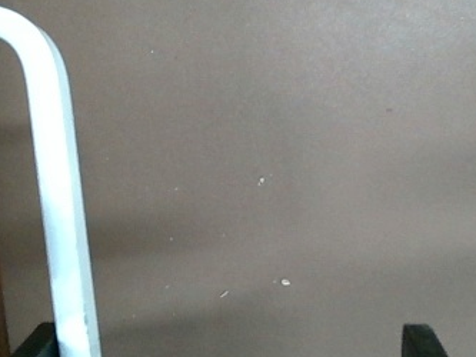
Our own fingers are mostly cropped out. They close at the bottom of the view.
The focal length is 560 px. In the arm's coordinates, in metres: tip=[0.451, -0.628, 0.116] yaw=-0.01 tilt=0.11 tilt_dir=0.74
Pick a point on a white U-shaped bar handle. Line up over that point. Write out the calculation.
White U-shaped bar handle: at (53, 210)
Spot straight below the gripper: (235, 262)
Offset right in the image ~ -0.043 m
Offset up in the image ~ 0.048 m
Image right, in the arm's axes = (cos(yaw), sin(yaw)) = (cos(-0.01), sin(-0.01)) = (1.000, -0.010)
Image up, in the arm's axes = (-sin(yaw), cos(yaw)) = (0.010, 1.000)
Move = offset right * image right + offset up * image up = -0.043 * (1.000, -0.010) + 0.048 * (0.010, 1.000) = (-0.043, 0.048) m
Goal = tip + move = (0.451, -0.628) + (-0.043, 0.048) = (0.408, -0.580) m
Distance to move = sqrt((-0.043)**2 + 0.048**2) = 0.064 m
Lined up before the move (within 0.02 m)? 0.064 >= 0.02, so no
